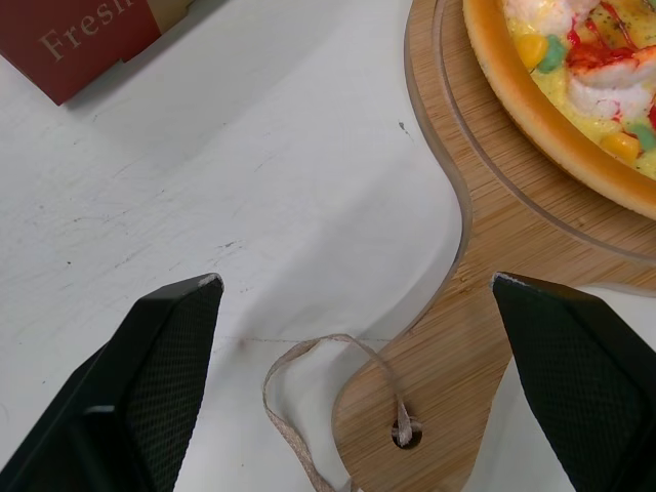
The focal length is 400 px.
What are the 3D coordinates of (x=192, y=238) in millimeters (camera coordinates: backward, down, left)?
(-141, -3, 48)

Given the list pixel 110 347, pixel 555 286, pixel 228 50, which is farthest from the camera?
pixel 228 50

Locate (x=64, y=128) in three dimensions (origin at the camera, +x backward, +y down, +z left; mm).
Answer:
(-148, -44, 98)

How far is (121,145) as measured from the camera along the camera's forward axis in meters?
0.147

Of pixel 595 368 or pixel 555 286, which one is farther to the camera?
pixel 555 286

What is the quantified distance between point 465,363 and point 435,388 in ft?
0.043

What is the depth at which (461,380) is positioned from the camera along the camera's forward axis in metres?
0.127

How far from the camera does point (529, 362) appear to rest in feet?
0.288

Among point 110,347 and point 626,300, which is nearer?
point 110,347

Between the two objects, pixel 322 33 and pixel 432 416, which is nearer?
pixel 432 416

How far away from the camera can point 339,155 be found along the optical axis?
15.0cm

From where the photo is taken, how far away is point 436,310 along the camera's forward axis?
0.135m

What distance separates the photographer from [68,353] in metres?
0.131

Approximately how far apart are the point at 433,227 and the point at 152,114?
11.2cm

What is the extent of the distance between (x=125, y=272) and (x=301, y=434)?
0.080m

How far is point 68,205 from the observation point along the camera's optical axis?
0.465ft

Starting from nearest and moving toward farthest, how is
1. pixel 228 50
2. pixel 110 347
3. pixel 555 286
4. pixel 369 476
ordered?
pixel 110 347
pixel 555 286
pixel 369 476
pixel 228 50

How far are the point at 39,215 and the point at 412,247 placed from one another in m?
0.132

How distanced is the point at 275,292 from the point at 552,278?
0.094 metres

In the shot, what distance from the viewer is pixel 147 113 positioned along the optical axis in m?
0.150

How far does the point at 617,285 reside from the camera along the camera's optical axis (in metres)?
0.135

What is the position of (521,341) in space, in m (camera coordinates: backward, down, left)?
(-0.092, 0.021, -0.044)
